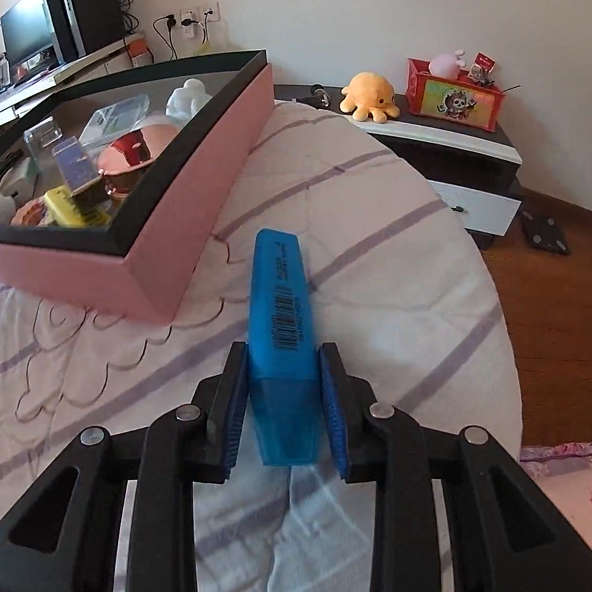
Query: In terms of depth, which comes first from the camera: the white figurine at pixel (185, 102) or the blue highlighter at pixel (283, 371)?
Result: Of the white figurine at pixel (185, 102) and the blue highlighter at pixel (283, 371), nearest the camera position is the blue highlighter.
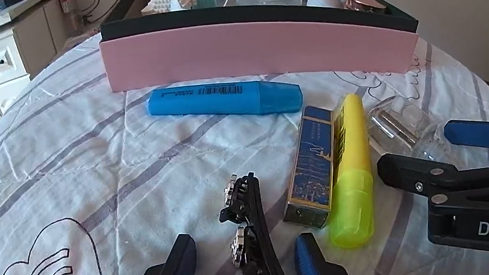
Query: In terms of depth, which comes first from the camera: the blue highlighter at pixel (234, 97) or the yellow highlighter at pixel (352, 210)?
Result: Of the blue highlighter at pixel (234, 97) and the yellow highlighter at pixel (352, 210), nearest the camera position is the yellow highlighter.
